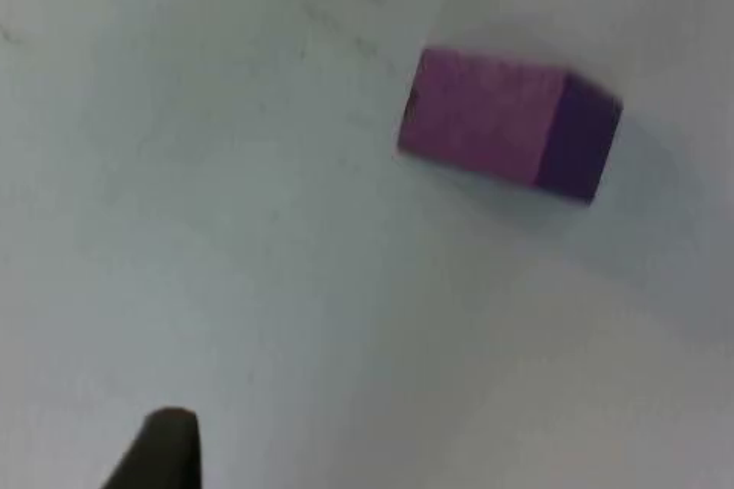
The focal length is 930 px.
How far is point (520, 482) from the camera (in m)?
0.28
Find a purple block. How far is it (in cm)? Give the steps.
Position in the image: (531, 126)
Edges: (411, 90), (610, 145)
Apparent size = sqrt((610 - 411)^2 + (145 - 90)^2) = 206 px
Real size: about 5.7 cm
Depth = focal length * real size / apparent size = 930 * 5.7 / 206 = 25.7 cm
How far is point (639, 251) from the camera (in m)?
0.27
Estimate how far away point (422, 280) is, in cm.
26.8
